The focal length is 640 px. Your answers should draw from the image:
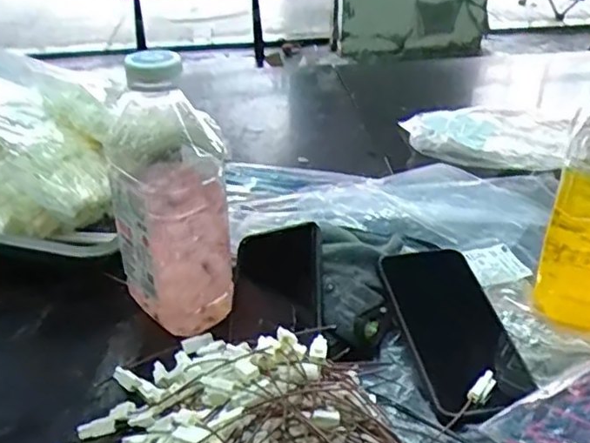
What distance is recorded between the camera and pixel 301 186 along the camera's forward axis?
2.457 ft

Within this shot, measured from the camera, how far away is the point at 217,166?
1.616 ft

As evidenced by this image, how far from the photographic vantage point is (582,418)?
1.326 feet

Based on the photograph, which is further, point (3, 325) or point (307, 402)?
point (3, 325)

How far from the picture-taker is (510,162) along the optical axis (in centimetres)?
79.0

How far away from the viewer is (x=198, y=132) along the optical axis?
468 millimetres

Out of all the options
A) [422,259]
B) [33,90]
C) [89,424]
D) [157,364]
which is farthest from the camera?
[33,90]

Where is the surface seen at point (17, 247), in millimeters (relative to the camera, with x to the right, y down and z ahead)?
(-258, 24, 597)

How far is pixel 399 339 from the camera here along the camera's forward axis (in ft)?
1.678

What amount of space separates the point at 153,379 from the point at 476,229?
0.361 meters

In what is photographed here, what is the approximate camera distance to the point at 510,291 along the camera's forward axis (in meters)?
0.568

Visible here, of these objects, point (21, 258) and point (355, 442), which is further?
point (21, 258)

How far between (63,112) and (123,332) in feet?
0.906

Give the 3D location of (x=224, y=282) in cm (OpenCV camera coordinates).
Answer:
(-5.9, 5.2, 54.2)

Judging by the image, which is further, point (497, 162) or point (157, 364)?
point (497, 162)

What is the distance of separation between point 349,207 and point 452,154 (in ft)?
0.631

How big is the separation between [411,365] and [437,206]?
0.810 ft

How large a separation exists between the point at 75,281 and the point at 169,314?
0.130m

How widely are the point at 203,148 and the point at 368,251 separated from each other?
0.191 metres

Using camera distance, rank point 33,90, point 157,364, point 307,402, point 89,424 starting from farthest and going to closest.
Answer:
point 33,90 → point 157,364 → point 89,424 → point 307,402

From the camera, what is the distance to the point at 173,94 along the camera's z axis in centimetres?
47.3

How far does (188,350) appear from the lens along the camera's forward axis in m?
0.519

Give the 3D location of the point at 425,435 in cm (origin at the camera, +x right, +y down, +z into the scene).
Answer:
(8.7, 14.3, 42.7)
